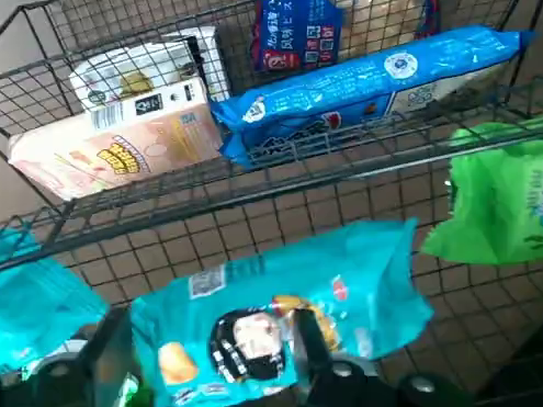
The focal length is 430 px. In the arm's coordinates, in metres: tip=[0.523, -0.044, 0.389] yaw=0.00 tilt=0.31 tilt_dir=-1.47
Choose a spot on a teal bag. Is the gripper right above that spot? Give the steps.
Teal bag: at (270, 331)
Where the gripper would land: (215, 305)
Offset right in the picture ≈ 0.021 m
Offset up in the picture ≈ -0.005 m
Picture right, in the arm's axes = (cos(yaw), sin(yaw)) = (cos(0.00), sin(0.00)) = (1.000, 0.000)
Picture up, in the arm's axes = (-sin(yaw), cos(yaw)) = (0.000, 1.000)
Move = offset right * picture right + offset up * picture up = 0.021 * (1.000, 0.000) + (-0.005) * (0.000, 1.000) = (0.021, -0.005) m
Goal = tip + move = (0.523, -0.044) + (0.021, -0.005) = (0.544, -0.049) m
Length of the move = sqrt(0.021^2 + (-0.005)^2) = 0.022 m
Lined up (within 0.02 m)? 0.022 >= 0.02, so no
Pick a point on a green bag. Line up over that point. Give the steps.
Green bag: at (517, 210)
Where the gripper would land: (215, 305)
Offset right in the picture ≈ 0.100 m
Offset up in the picture ≈ 0.046 m
Picture right, in the arm's axes = (cos(yaw), sin(yaw)) = (cos(0.00), sin(0.00)) = (1.000, 0.000)
Picture up, in the arm's axes = (-sin(yaw), cos(yaw)) = (0.000, 1.000)
Move = offset right * picture right + offset up * picture up = 0.100 * (1.000, 0.000) + 0.046 * (0.000, 1.000) = (0.100, 0.046) m
Goal = tip + move = (0.523, -0.044) + (0.100, 0.046) = (0.623, 0.002) m
Length of the move = sqrt(0.100^2 + 0.046^2) = 0.110 m
Already lined up (within 0.02 m)? 0.110 >= 0.02, so no
